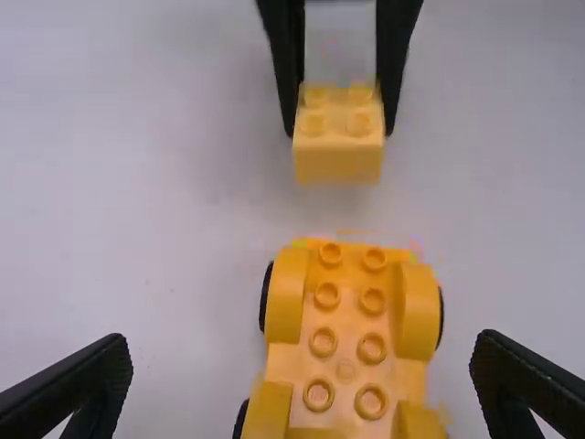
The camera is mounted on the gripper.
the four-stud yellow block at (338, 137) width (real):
3.2 cm.
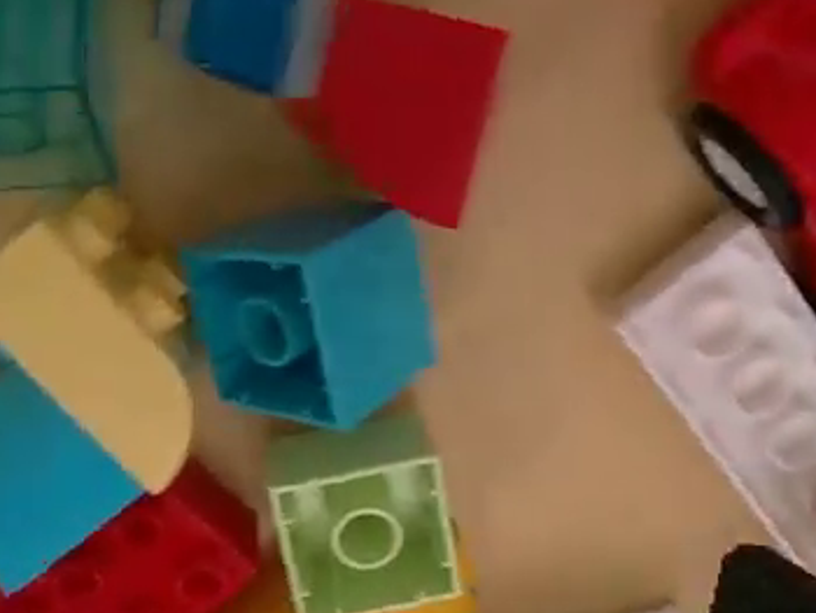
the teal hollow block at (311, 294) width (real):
4.3 cm.
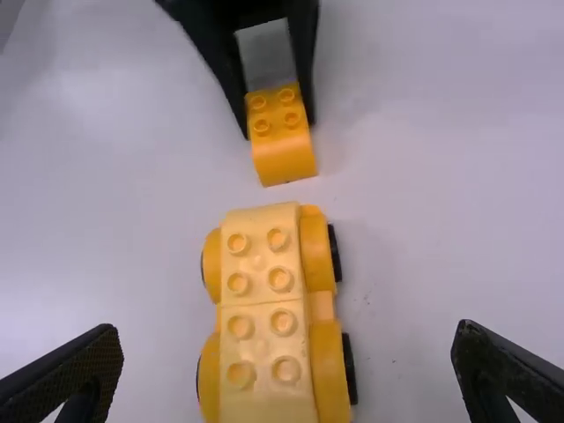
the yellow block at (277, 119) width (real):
3.1 cm.
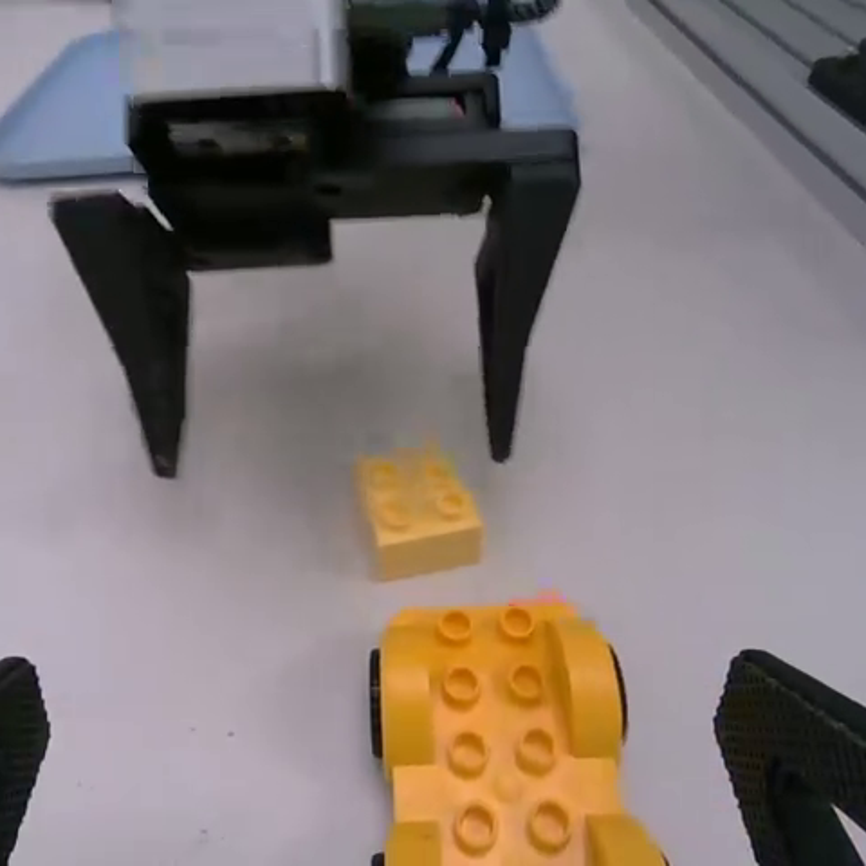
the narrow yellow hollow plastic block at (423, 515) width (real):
3.3 cm.
